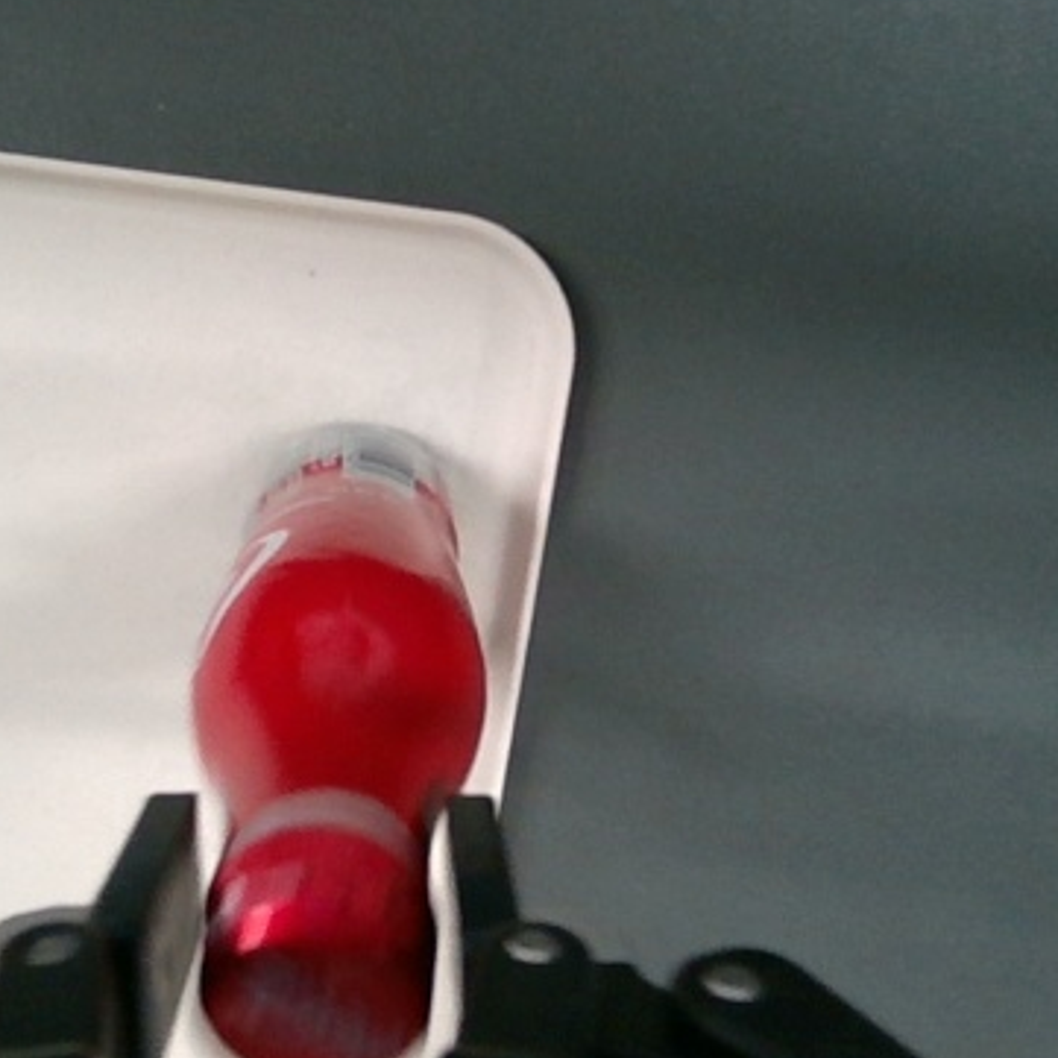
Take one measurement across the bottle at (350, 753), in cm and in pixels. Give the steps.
Actual span ~ 3.9 cm
Endpoints: (200, 753), (473, 753)
Apparent span = 473 - 200 = 273 px
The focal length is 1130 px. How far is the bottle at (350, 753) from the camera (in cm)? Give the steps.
Depth = focal length * actual span / apparent span = 1130 * 3.9 / 273 = 16.1 cm
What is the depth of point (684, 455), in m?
0.304
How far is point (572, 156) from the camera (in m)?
0.296
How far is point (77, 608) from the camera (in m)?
0.321
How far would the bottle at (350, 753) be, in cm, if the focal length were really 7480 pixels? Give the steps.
Depth = focal length * actual span / apparent span = 7480 * 3.9 / 273 = 106.9 cm
